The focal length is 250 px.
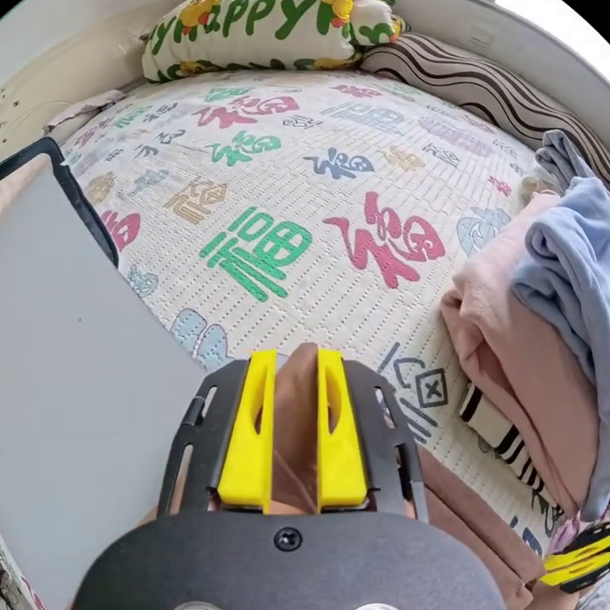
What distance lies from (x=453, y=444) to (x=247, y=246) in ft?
1.000

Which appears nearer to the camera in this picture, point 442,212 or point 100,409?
point 100,409

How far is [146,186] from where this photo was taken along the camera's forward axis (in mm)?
364

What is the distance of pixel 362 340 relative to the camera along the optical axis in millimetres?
232

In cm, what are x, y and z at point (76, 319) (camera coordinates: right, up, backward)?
(-28.9, -0.6, -23.0)

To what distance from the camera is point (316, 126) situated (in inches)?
17.25

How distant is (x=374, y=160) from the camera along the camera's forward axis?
0.375m

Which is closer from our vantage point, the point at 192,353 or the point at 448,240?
the point at 192,353

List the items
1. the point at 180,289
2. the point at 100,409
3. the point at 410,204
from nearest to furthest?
the point at 100,409 → the point at 180,289 → the point at 410,204

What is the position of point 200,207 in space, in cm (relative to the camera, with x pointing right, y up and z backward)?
(-14.4, 14.1, -31.9)

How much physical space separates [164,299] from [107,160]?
58.1cm

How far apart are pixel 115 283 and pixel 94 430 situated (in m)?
0.178

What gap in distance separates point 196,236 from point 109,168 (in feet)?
1.457

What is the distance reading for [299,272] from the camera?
0.876 ft

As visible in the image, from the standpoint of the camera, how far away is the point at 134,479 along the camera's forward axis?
14.7 centimetres

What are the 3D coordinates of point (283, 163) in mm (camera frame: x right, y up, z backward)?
(-31, 229, -365)

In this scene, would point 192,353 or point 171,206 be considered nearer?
point 192,353

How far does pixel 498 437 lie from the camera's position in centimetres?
17.3

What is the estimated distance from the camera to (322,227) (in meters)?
0.297

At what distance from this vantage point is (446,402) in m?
0.202

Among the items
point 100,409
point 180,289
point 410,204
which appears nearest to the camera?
point 100,409

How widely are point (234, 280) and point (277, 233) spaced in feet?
0.261

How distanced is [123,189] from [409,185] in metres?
0.503
